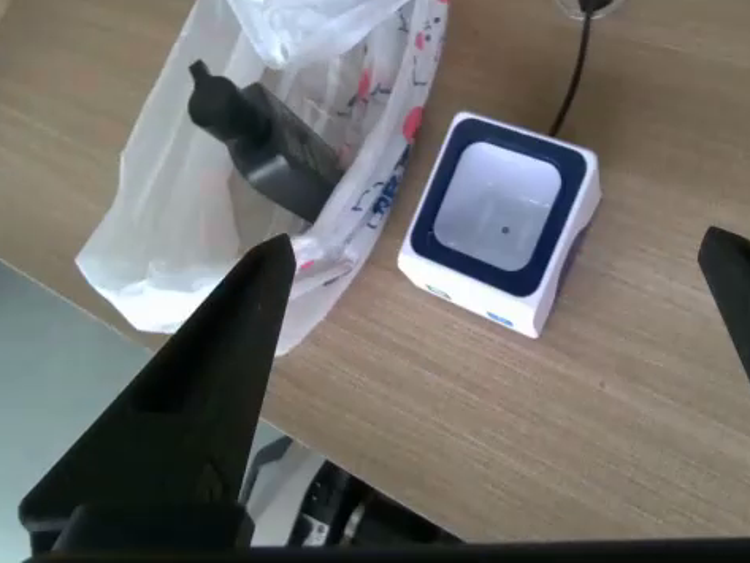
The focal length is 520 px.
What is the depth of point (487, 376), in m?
0.356
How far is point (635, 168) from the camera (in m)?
0.370
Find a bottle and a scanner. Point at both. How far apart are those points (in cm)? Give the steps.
Bottle: pixel (264, 138), depth: about 31.1 cm
Scanner: pixel (500, 218), depth: about 31.4 cm
Difference in the image plane: about 15.0 cm
Depth difference = 31.4 - 31.1 = 0.3 cm
Distance = sqrt(difference in the image plane^2 + depth difference^2) = sqrt(15.0^2 + 0.3^2) = 15.0 cm
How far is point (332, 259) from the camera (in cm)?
36.6
